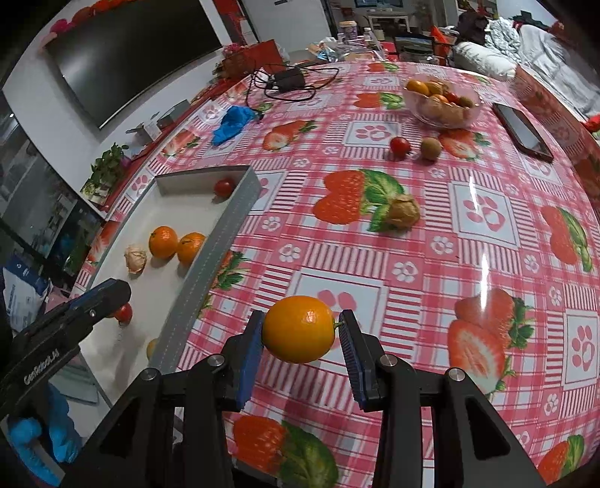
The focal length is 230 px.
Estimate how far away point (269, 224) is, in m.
0.22
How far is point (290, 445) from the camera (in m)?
0.12
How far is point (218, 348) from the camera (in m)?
0.17
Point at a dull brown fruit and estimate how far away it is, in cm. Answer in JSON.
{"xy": [405, 212], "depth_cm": 16.5}
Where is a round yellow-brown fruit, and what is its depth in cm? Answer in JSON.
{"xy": [299, 327], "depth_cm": 9.7}
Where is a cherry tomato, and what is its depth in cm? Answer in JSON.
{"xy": [398, 144], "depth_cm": 21.6}
